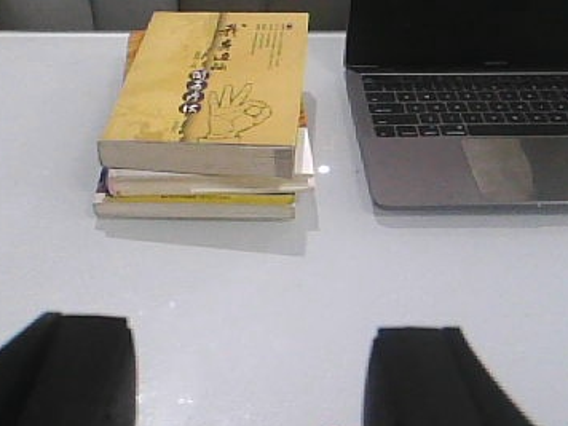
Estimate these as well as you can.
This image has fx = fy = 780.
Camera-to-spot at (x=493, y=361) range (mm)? 503 millimeters.
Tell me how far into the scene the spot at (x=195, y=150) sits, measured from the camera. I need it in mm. 565 millimeters.
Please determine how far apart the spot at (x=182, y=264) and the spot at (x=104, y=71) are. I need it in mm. 285 millimeters.
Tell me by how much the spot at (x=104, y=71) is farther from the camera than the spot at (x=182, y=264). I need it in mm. 200 millimeters.
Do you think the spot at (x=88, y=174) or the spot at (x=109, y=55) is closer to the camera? The spot at (x=88, y=174).
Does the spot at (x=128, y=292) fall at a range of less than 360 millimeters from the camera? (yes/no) No.
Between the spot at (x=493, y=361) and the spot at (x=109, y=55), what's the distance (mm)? 486 millimeters.
